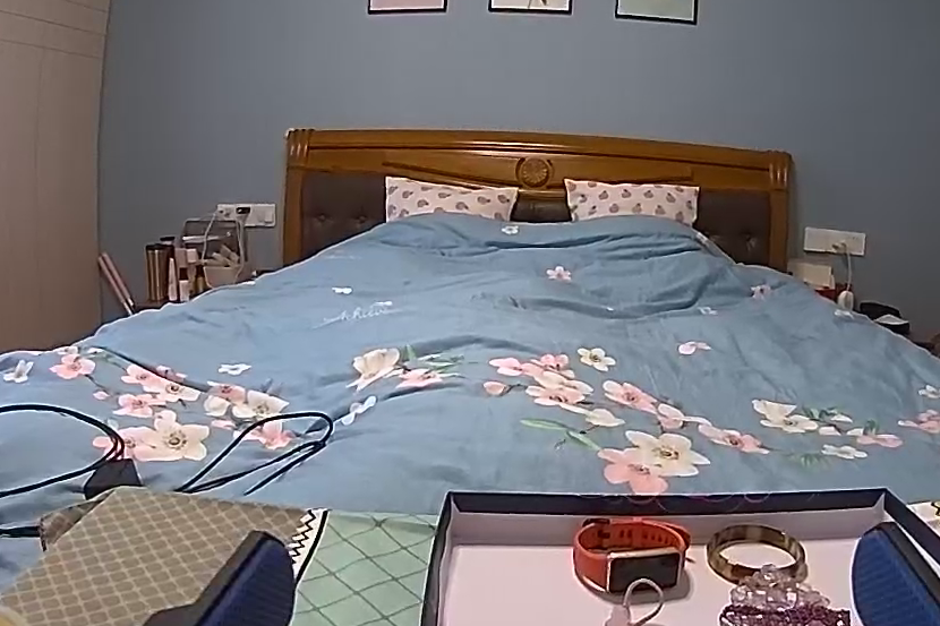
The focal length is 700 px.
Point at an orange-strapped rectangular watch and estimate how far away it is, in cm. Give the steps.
Pixel: (635, 555)
Opposite edges: (573, 557), (684, 557)
Size in the image = 684 - 573 = 111 px
Physical size ≈ 6.2 cm
Depth = focal length × physical size / size in the image = 700 × 6.2 / 111 = 39.1 cm
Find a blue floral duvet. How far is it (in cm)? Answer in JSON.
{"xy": [472, 356], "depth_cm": 96.5}
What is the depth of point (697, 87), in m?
2.39
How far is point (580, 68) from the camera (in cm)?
236.7
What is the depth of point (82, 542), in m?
0.34
